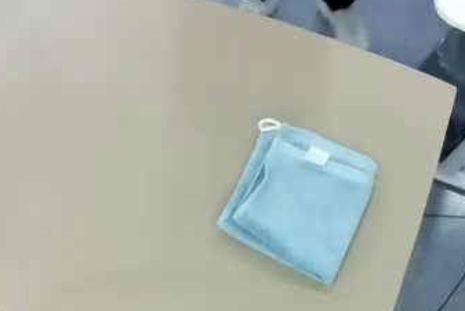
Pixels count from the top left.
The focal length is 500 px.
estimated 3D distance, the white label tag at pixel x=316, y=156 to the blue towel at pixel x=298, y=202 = 3.0 in
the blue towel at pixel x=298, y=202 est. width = 7.0 in
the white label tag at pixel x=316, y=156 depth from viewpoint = 28.0 in
